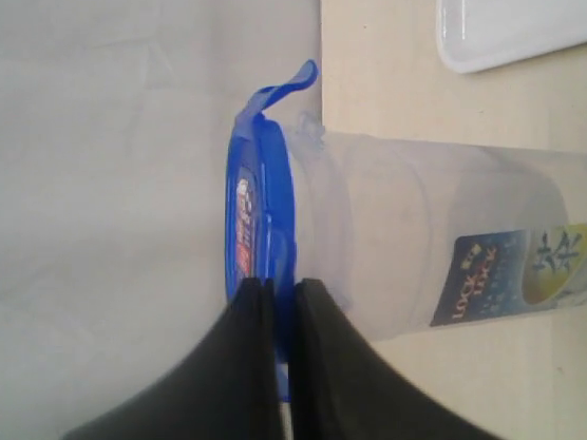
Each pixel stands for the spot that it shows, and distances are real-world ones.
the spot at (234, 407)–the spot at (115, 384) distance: 18.2 inches
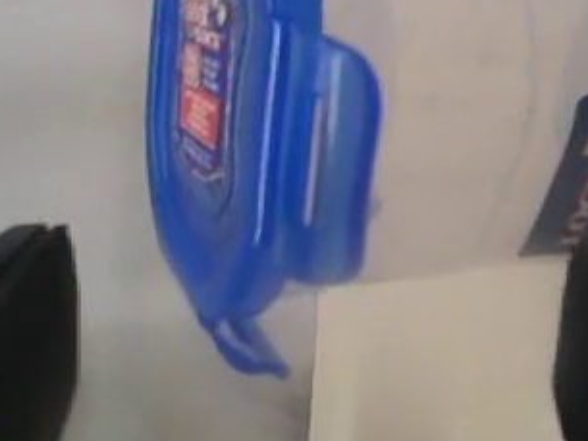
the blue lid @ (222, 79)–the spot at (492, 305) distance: 10.3 inches
